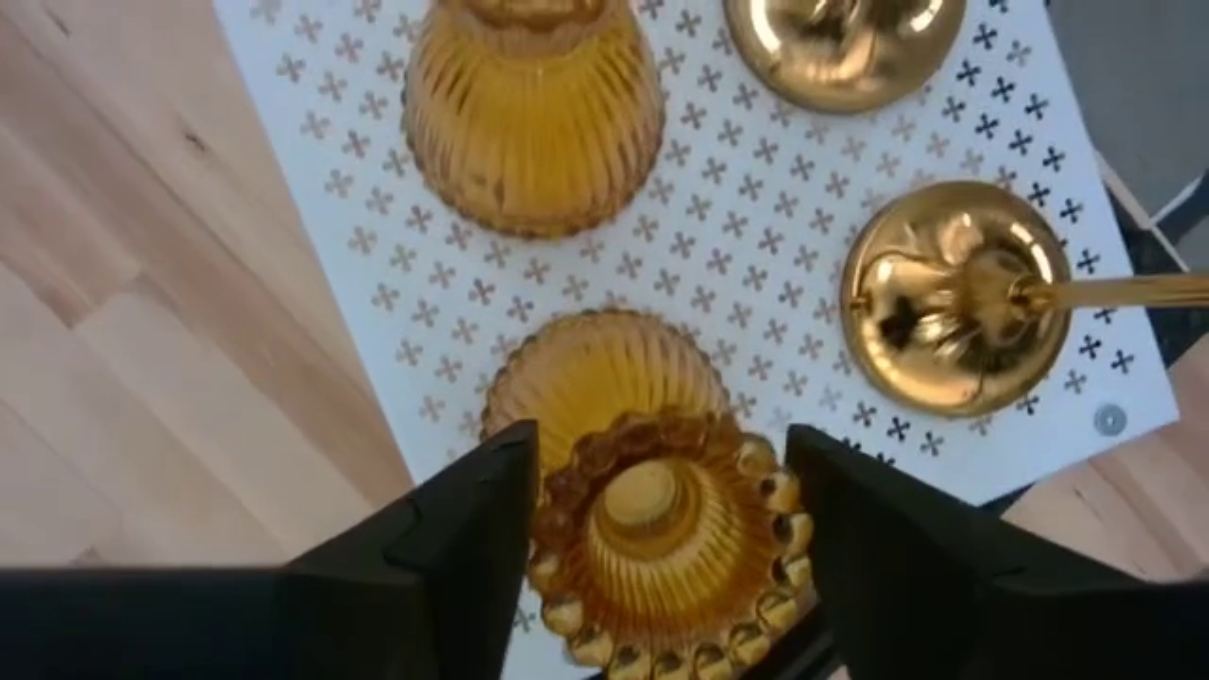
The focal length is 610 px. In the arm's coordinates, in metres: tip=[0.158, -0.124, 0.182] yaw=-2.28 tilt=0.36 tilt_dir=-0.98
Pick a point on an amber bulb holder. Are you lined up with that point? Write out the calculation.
Amber bulb holder: pixel (633, 501)
Where the gripper would land: (664, 444)
Offset right in the image ≈ -0.005 m
Offset up in the image ≈ -0.011 m
Image right, in the arm's axes = (cos(yaw), sin(yaw)) = (cos(-2.28), sin(-2.28)) = (-0.651, -0.759)
Image up, in the arm's axes = (-sin(yaw), cos(yaw)) = (0.759, -0.651)
Move = offset right × image right + offset up × image up = -0.005 × (-0.651, -0.759) + (-0.011) × (0.759, -0.651) = (-0.005, 0.011) m
Target = tip + move = (0.158, -0.124) + (-0.005, 0.011) = (0.153, -0.113) m
Distance to move = √((-0.005)² + 0.011²) = 0.012 m
Lined up (within 0.02 m)? 0.012 < 0.02, so yes
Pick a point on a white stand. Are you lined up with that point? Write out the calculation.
White stand: pixel (378, 284)
Where the gripper would land: (664, 444)
Offset right in the image ≈ -0.065 m
Offset up in the image ≈ 0.033 m
Image right, in the arm's axes = (cos(yaw), sin(yaw)) = (cos(-2.28), sin(-2.28)) = (-0.651, -0.759)
Image up, in the arm's axes = (-sin(yaw), cos(yaw)) = (0.759, -0.651)
Move = offset right × image right + offset up × image up = -0.065 × (-0.651, -0.759) + 0.033 × (0.759, -0.651) = (0.067, 0.028) m
Target = tip + move = (0.158, -0.124) + (0.067, 0.028) = (0.225, -0.096) m
Distance to move = √(0.067² + 0.028²) = 0.073 m
Lined up (within 0.02 m)? 0.073 ≥ 0.02, so no
